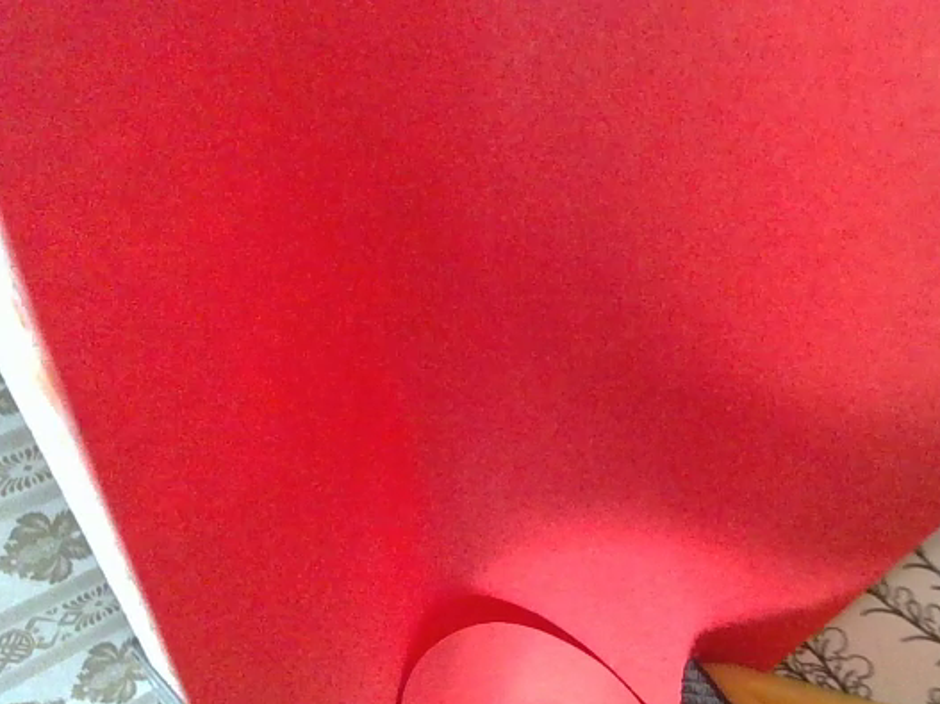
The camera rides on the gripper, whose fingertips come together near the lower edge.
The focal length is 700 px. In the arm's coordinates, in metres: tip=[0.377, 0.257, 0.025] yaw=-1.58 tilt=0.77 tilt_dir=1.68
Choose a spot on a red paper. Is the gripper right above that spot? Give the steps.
Red paper: pixel (505, 321)
Spot straight below the gripper: (603, 646)
Gap right in the image ≈ -0.013 m
Gap up in the image ≈ 0.048 m
Image right, in the arm's axes = (cos(yaw), sin(yaw)) = (cos(-1.58), sin(-1.58)) = (-0.009, -1.000)
Image up, in the arm's axes = (-sin(yaw), cos(yaw)) = (1.000, -0.009)
Move = gap right · image right + gap up · image up = -0.013 · (-0.009, -1.000) + 0.048 · (1.000, -0.009) = (0.048, 0.013) m
New position = tip + move = (0.377, 0.257) + (0.048, 0.013) = (0.425, 0.270) m
Distance to move = √(0.048² + 0.013²) = 0.050 m
Lined up (within 0.02 m)? 0.050 ≥ 0.02, so no
